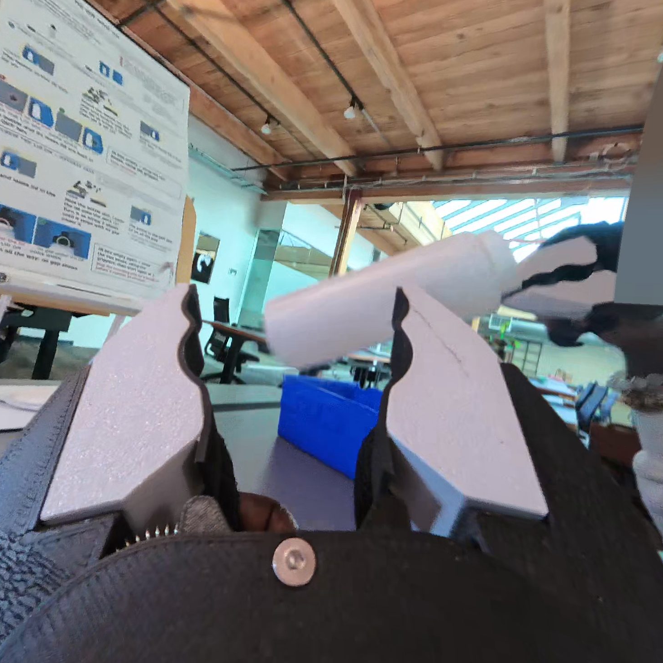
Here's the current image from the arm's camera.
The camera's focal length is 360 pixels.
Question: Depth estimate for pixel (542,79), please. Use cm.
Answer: 319.7

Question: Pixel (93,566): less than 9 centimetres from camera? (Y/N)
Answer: Y

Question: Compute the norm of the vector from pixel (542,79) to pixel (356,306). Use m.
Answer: 4.036

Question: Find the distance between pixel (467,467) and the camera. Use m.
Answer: 0.069

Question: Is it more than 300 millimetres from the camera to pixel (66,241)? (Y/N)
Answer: Y

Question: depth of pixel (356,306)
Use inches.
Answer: 11.2

